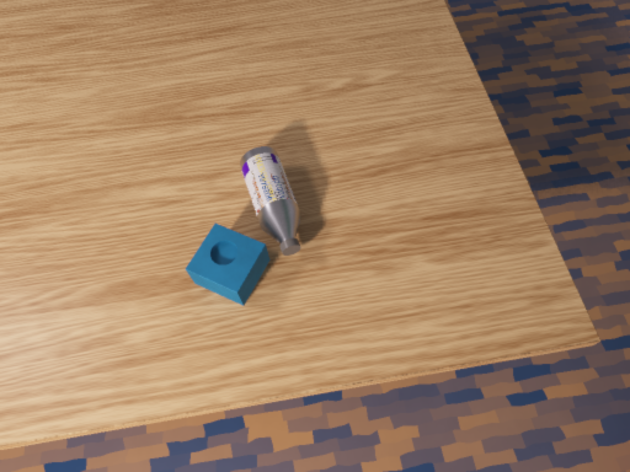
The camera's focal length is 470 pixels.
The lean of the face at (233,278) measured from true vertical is 90°.
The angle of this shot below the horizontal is 62°.
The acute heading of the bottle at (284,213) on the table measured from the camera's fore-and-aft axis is 16°.
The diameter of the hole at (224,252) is 41 millimeters.
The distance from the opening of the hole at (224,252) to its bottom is 10 millimeters.
